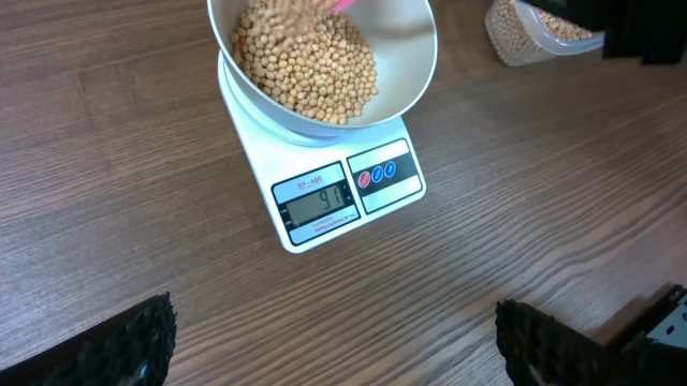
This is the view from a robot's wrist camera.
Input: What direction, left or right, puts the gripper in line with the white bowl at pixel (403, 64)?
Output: right
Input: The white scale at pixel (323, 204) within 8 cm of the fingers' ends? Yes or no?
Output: no
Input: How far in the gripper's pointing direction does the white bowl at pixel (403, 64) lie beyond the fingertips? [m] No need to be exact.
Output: 0.24
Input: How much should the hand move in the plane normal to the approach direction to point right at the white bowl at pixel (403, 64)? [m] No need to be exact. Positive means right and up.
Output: 0.05, 0.04
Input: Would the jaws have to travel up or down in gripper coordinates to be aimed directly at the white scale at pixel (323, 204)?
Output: down
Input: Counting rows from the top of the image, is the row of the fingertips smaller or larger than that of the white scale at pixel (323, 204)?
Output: larger
